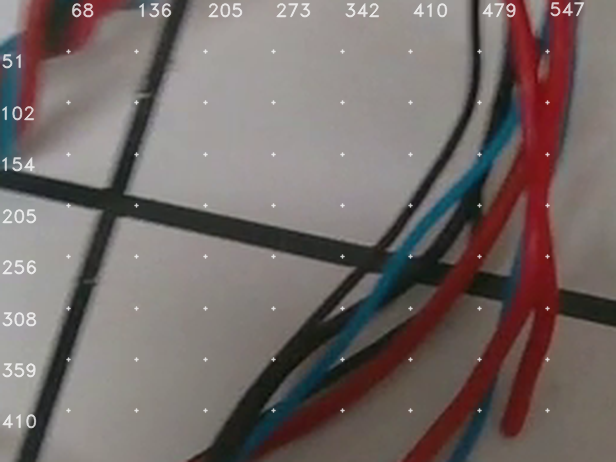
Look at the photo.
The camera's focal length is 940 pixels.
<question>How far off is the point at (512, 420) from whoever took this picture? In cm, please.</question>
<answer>13.3 centimetres</answer>
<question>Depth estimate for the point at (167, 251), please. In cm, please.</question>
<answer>15.2 centimetres</answer>
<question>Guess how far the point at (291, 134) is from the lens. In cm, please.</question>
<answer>15.4 centimetres</answer>
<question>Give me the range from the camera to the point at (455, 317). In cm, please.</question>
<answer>14.1 centimetres</answer>
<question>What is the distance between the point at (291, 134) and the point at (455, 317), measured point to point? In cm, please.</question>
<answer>4.0 centimetres</answer>
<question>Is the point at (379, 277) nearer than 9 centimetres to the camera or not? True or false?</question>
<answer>False</answer>
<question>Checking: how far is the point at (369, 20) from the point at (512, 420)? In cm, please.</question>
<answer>7.0 centimetres</answer>
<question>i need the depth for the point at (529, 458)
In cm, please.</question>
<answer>13.2 centimetres</answer>
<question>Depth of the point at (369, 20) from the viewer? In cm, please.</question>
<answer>15.8 centimetres</answer>
